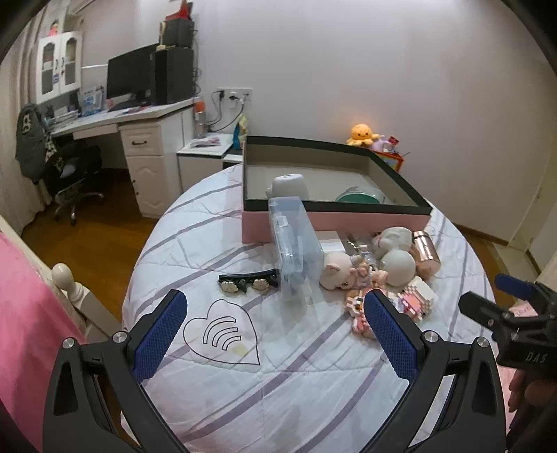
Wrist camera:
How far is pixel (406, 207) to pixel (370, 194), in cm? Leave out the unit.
5.5

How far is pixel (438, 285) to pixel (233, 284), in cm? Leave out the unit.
26.2

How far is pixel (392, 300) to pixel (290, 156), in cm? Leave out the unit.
33.8

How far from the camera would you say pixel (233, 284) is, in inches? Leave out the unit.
7.7

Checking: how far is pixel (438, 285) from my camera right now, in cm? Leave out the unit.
21.9

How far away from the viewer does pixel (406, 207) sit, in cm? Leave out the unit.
25.0

